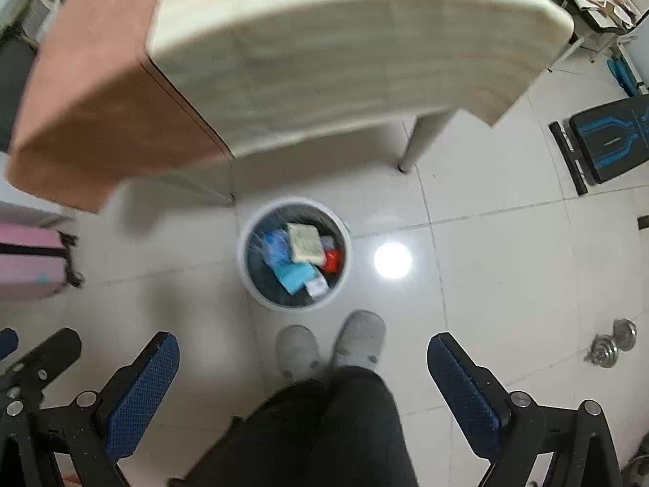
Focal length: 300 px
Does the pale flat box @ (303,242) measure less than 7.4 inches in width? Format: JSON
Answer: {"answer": true}
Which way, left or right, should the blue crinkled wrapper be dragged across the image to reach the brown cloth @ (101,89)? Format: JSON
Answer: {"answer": "left"}
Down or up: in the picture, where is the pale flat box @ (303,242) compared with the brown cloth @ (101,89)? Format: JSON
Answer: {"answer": "down"}
